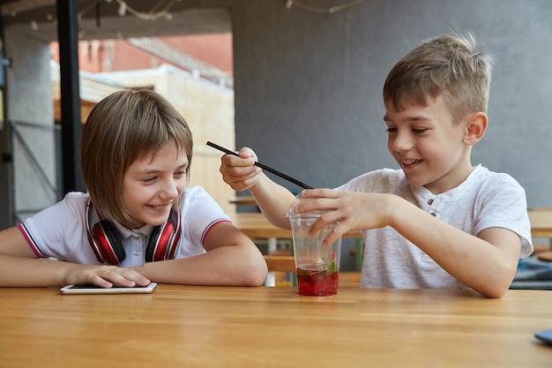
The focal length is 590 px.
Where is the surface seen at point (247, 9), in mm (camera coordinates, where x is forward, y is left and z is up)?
(5387, 262, 1596)

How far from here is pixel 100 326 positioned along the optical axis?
891 mm

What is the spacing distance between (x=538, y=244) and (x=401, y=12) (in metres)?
2.26

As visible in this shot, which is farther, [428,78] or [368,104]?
[368,104]

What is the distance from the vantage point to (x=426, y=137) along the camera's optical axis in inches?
54.4

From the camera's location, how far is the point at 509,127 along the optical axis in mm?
4973

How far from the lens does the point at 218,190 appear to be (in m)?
8.73

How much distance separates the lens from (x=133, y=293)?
117 centimetres

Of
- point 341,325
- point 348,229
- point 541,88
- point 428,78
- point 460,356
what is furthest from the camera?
point 541,88

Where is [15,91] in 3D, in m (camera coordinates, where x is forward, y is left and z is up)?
(6.59, 2.91, 1.04)

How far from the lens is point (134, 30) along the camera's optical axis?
629cm

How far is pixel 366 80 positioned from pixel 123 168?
4038 millimetres

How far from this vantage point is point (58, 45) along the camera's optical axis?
263cm

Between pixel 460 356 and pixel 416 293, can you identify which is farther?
pixel 416 293

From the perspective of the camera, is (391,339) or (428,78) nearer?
(391,339)

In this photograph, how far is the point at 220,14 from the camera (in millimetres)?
5648

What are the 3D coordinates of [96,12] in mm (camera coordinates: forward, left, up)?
(5812, 1770, 1688)

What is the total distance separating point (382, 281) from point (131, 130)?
29.5 inches

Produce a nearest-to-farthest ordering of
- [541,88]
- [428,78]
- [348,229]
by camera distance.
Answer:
[348,229], [428,78], [541,88]

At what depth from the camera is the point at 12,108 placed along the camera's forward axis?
6.55 m

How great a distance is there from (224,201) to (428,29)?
461 centimetres

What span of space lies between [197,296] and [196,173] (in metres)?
7.11

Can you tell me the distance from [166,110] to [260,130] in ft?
13.0
